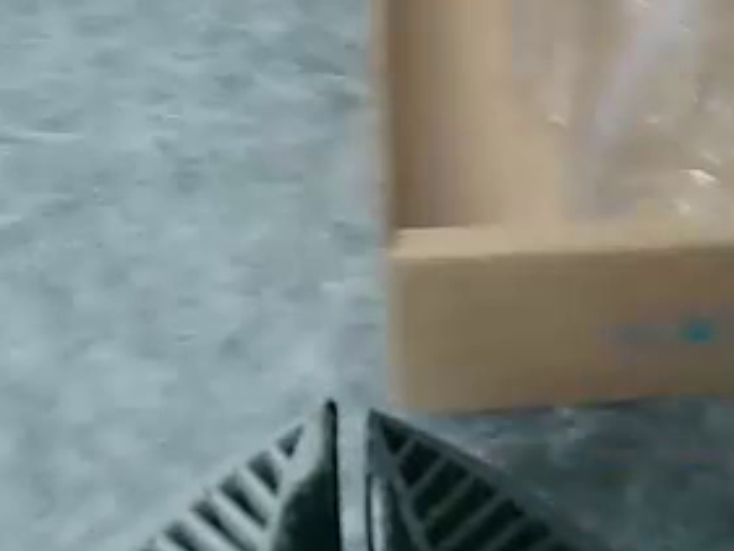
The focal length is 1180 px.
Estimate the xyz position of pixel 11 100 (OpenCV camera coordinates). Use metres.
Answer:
(-0.068, -0.034, 0.234)

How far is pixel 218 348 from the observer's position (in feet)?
0.667

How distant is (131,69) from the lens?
23.3 centimetres

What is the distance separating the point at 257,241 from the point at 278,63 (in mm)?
40

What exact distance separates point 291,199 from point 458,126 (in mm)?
33

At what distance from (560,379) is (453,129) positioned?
57 mm

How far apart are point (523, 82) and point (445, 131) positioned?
1.9 cm

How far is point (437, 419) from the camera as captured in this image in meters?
0.189

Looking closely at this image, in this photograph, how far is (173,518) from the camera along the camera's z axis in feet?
0.361

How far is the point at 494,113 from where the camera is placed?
0.706ft

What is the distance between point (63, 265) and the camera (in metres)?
0.216

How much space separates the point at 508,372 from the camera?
0.176m

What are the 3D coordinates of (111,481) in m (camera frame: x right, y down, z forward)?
(-0.041, 0.033, 0.196)

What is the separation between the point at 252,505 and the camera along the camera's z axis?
0.375 ft

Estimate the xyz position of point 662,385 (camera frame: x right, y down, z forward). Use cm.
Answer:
(4.6, 1.7, 18.1)

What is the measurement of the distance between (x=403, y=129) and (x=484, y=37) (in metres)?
0.029

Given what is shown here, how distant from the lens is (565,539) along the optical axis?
107mm

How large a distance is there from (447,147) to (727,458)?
0.073 meters
